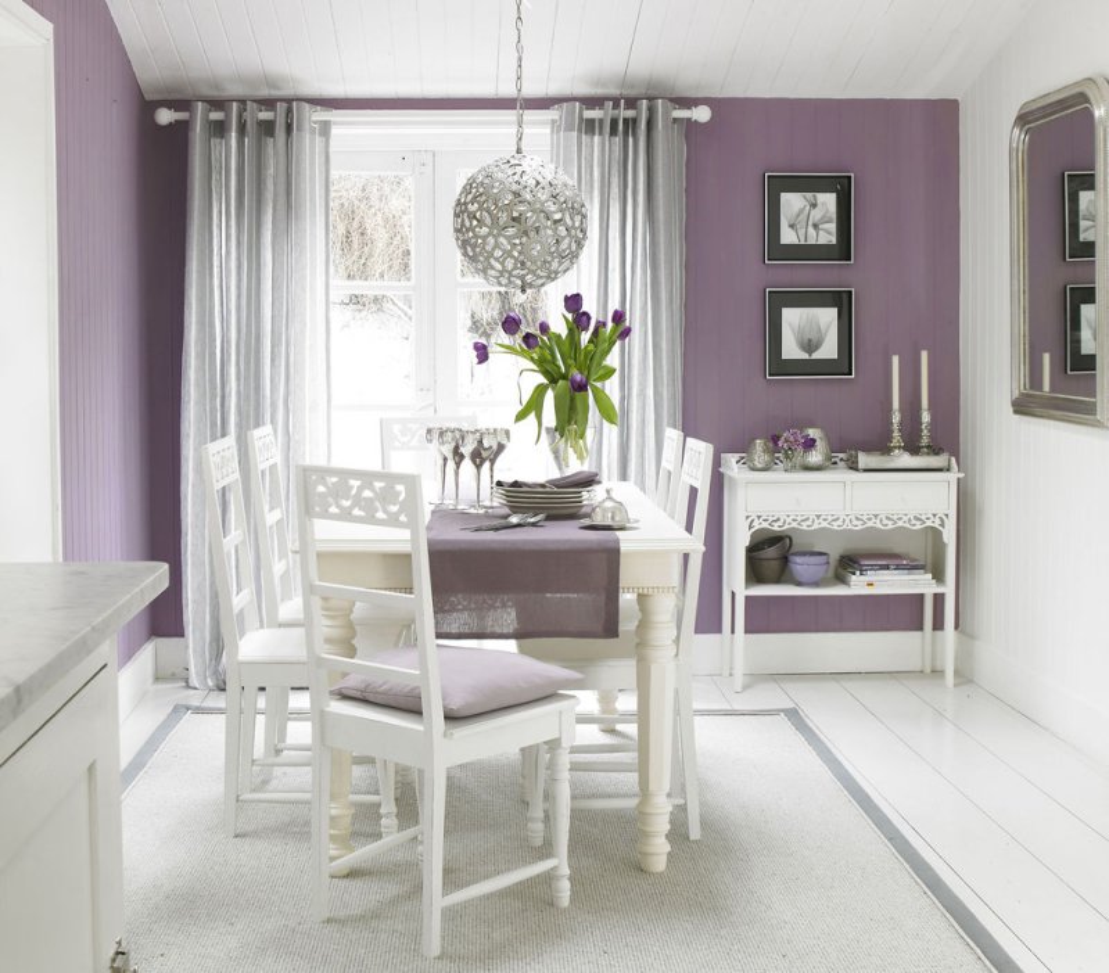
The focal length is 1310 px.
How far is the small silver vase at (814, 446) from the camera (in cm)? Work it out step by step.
Opposite edges: (816, 427), (816, 470)
Physical size ≈ 15.8 cm
Apparent size = 470 - 427 = 43 px
Depth = focal length · physical size / apparent size = 1310 · 15.8 / 43 = 481.3 cm
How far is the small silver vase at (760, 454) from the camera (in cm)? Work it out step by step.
Opposite edges: (760, 437), (760, 471)
Physical size ≈ 12.3 cm
Apparent size = 471 - 437 = 34 px
Depth = focal length · physical size / apparent size = 1310 · 12.3 / 34 = 473.9 cm
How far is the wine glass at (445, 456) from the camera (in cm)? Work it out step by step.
Opposite edges: (439, 425), (446, 508)
Physical size ≈ 22.8 cm
Apparent size = √((446 - 439)² + (508 - 425)²) = 83 px
Depth = focal length · physical size / apparent size = 1310 · 22.8 / 83 = 359.9 cm
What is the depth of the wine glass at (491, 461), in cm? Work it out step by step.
Opposite edges: (489, 429), (493, 502)
Physical size ≈ 20.0 cm
Apparent size = √((493 - 489)² + (502 - 429)²) = 73 px
Depth = focal length · physical size / apparent size = 1310 · 20.0 / 73 = 358.9 cm
